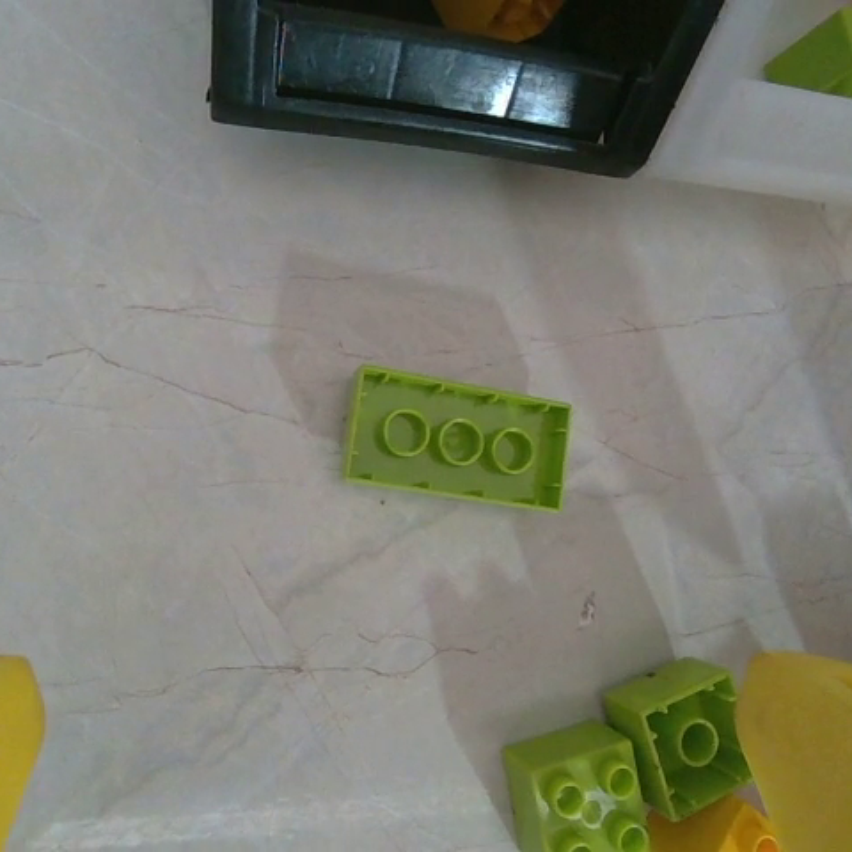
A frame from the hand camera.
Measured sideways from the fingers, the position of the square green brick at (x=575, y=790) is five centimetres to the right.
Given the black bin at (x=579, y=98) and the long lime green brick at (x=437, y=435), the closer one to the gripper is the long lime green brick.
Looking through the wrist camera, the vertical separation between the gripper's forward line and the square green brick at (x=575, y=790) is ten centimetres down.
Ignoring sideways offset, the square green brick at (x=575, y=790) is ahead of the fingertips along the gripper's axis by six centimetres.
